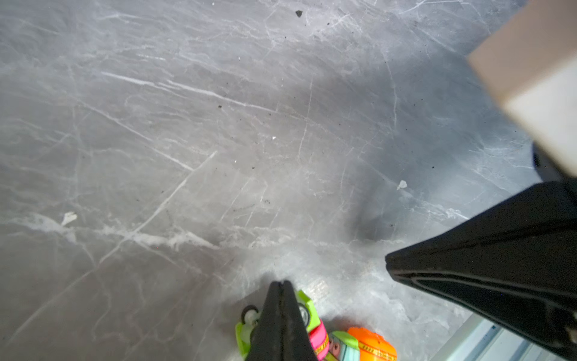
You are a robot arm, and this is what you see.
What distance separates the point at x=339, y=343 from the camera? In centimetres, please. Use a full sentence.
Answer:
The distance between the lens and the point at x=339, y=343 is 12.6 cm.
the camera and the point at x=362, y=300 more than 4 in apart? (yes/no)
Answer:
Yes
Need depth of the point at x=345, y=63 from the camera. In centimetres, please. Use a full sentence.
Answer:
The depth of the point at x=345, y=63 is 20.3 cm.
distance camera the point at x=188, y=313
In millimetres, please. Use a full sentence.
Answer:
Relative to the camera, the point at x=188, y=313 sits at a depth of 124 mm.
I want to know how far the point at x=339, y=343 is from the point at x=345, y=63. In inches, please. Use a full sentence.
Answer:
The 3D distance between the point at x=339, y=343 and the point at x=345, y=63 comes to 8.6 in.
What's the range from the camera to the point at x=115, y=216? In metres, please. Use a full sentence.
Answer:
The distance from the camera to the point at x=115, y=216 is 0.124 m.
